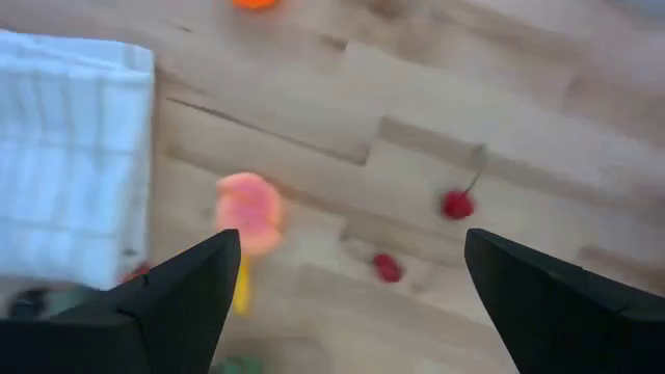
Laterally, the red cherry at (389, 269) lies away from the gripper tips by 3.4 cm to the right.
To aim directly at the red cherry at (389, 269), the end effector must shift, in its own camera frame, down.
The camera sees the red cherry at (389, 269) at a depth of 25.9 cm.
